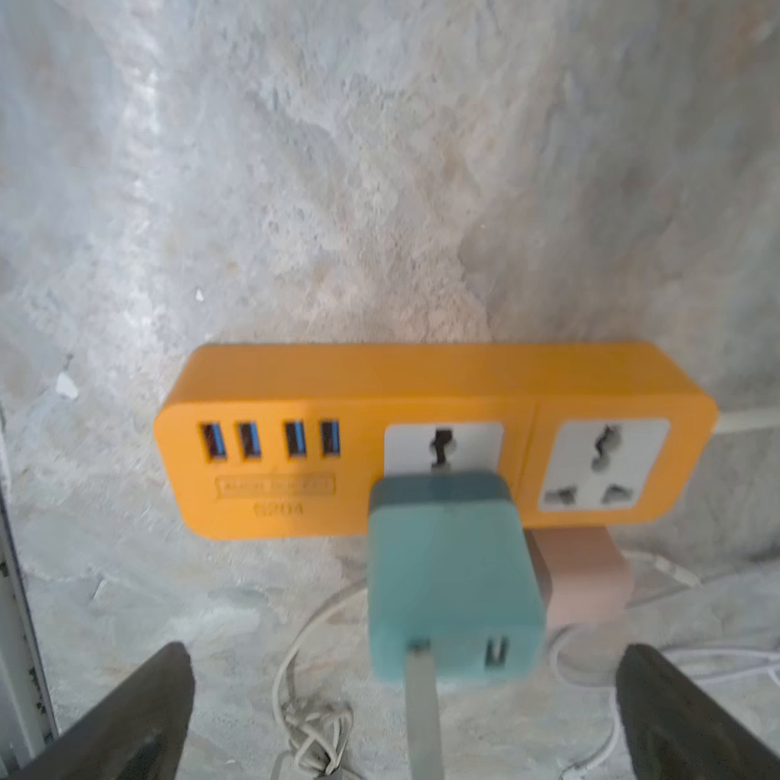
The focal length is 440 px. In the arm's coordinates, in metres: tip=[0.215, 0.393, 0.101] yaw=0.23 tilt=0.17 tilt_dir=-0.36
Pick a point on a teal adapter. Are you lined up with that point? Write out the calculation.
Teal adapter: at (451, 574)
Going straight down, the gripper lands at: (406, 663)
Gap right in the image ~ 0.012 m
Gap up in the image ~ 0.008 m
Image right, in the arm's axes = (cos(yaw), sin(yaw)) = (cos(0.23), sin(0.23)) = (0.974, 0.228)
Image up, in the arm's axes = (-sin(yaw), cos(yaw)) = (-0.228, 0.974)
Move = gap right * image right + gap up * image up = 0.012 * (0.974, 0.228) + 0.008 * (-0.228, 0.974) = (0.010, 0.011) m
Goal = tip + move = (0.215, 0.393) + (0.010, 0.011) = (0.225, 0.404) m
Distance to move = sqrt(0.010**2 + 0.011**2) = 0.015 m
Lined up (within 0.02 m)? 0.015 < 0.02, so yes
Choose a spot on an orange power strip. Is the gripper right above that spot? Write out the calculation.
Orange power strip: at (433, 439)
Going straight down, the gripper lands at: (406, 663)
Gap right in the image ~ 0.014 m
Gap up in the image ~ 0.020 m
Image right, in the arm's axes = (cos(yaw), sin(yaw)) = (cos(0.23), sin(0.23)) = (0.974, 0.228)
Image up, in the arm's axes = (-sin(yaw), cos(yaw)) = (-0.228, 0.974)
Move = gap right * image right + gap up * image up = 0.014 * (0.974, 0.228) + 0.020 * (-0.228, 0.974) = (0.009, 0.023) m
Goal = tip + move = (0.215, 0.393) + (0.009, 0.023) = (0.224, 0.416) m
Distance to move = sqrt(0.009**2 + 0.023**2) = 0.025 m
Lined up (within 0.02 m)? 0.025 >= 0.02, so no
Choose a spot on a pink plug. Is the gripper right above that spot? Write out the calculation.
Pink plug: at (586, 574)
Going straight down, the gripper lands at: (406, 663)
Gap right in the image ~ 0.064 m
Gap up in the image ~ -0.024 m, ignoring height (the point only appears above the landing spot because of the viewpoint)
Image right, in the arm's axes = (cos(yaw), sin(yaw)) = (cos(0.23), sin(0.23)) = (0.974, 0.228)
Image up, in the arm's axes = (-sin(yaw), cos(yaw)) = (-0.228, 0.974)
Move = gap right * image right + gap up * image up = 0.064 * (0.974, 0.228) + (-0.024) * (-0.228, 0.974) = (0.068, -0.009) m
Goal = tip + move = (0.215, 0.393) + (0.068, -0.009) = (0.283, 0.384) m
Distance to move = sqrt(0.068**2 + (-0.009)**2) = 0.069 m
Lined up (within 0.02 m)? 0.069 >= 0.02, so no
